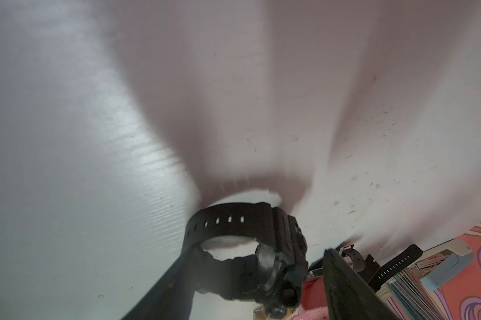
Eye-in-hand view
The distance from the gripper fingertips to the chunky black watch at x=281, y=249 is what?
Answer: 0.023 m.
